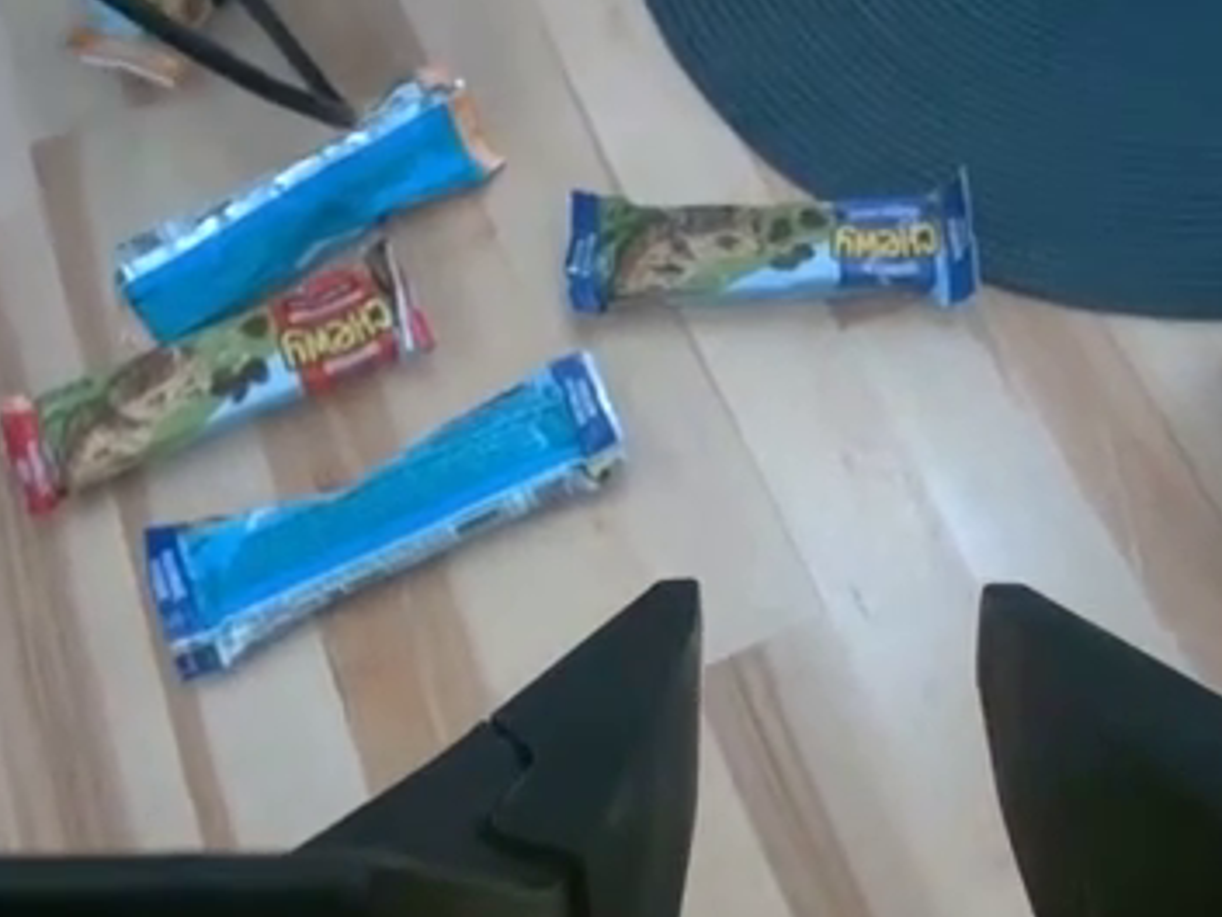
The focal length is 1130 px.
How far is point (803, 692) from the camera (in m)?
0.318
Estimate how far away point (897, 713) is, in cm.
31.7
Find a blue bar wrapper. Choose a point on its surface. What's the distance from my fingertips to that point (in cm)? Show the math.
Where the fingertips would meet: pixel (844, 625), depth ≈ 10.9 cm
Blue bar wrapper: pixel (251, 567), depth ≈ 31.1 cm
Forward = object depth - fingertip depth = 31.1 - 10.9 = 20.2 cm
Right of the fingertips ≈ -14.4 cm
Down from the fingertips ≈ 1.9 cm
Distance = sqrt(forward^2 + right^2 + down^2) = sqrt(20.2^2 + (-14.4)^2 + 1.9^2) = 24.9 cm
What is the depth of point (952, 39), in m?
0.407
